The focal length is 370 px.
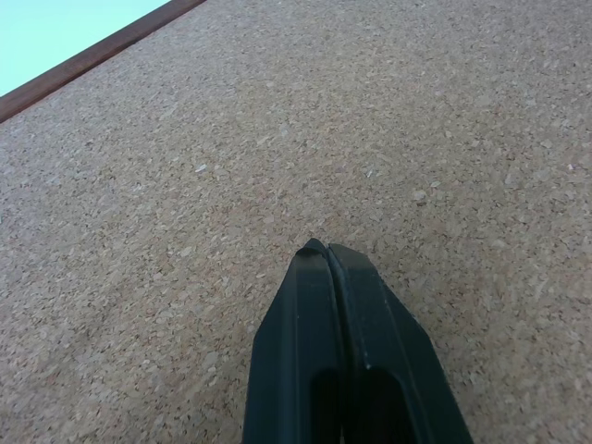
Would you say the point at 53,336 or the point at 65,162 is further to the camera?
the point at 65,162

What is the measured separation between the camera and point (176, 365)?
95 mm

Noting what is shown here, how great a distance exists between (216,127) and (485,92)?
0.106 meters

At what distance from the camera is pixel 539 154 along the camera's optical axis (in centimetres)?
11.9

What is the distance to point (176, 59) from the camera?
0.601 feet

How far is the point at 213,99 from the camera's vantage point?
0.522 ft

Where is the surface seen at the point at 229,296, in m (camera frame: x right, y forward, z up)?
(-0.019, 0.104, -0.020)

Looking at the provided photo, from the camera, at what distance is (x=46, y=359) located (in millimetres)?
100

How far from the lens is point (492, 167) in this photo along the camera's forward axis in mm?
119

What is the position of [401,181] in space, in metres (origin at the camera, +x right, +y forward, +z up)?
(0.034, 0.120, 0.014)

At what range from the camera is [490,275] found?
98mm

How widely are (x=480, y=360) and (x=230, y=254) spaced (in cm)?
7.3

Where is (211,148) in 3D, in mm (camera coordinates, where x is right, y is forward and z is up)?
(-34, 141, 29)

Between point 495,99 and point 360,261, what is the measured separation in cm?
9.5

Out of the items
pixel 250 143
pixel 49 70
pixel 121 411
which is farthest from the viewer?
pixel 49 70

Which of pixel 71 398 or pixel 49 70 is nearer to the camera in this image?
pixel 71 398

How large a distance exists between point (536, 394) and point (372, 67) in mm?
132

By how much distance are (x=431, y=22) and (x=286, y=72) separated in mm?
75

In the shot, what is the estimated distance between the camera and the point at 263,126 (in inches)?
5.68

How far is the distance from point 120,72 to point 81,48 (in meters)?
0.071

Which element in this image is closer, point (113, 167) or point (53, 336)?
point (53, 336)

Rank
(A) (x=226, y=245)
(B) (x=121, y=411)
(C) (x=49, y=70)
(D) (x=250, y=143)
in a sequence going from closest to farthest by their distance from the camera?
(B) (x=121, y=411), (A) (x=226, y=245), (D) (x=250, y=143), (C) (x=49, y=70)

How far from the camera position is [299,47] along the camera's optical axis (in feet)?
0.573
